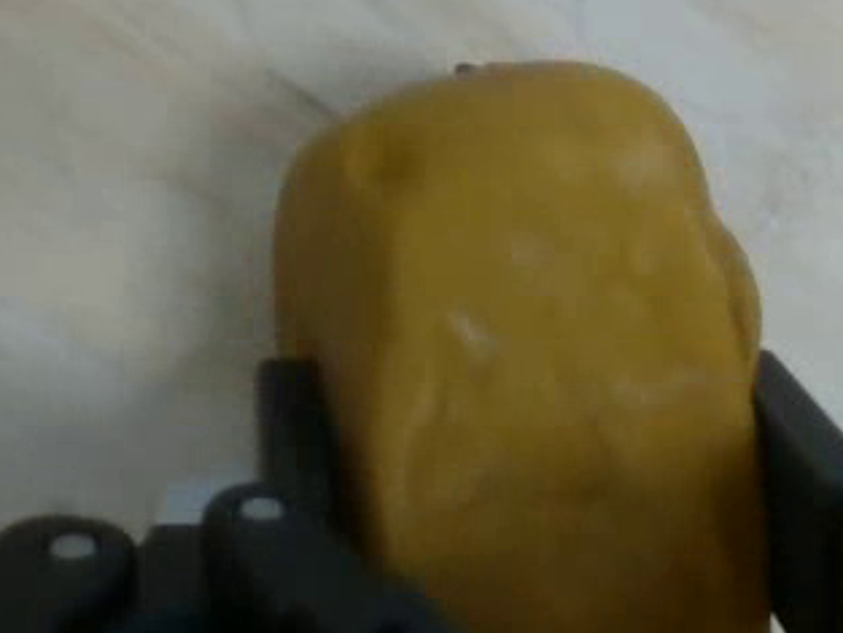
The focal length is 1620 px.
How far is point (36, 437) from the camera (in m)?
0.21
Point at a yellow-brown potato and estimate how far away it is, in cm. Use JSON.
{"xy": [518, 292], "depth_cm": 17.1}
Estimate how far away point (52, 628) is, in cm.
12.8
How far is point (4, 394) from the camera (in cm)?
21.1
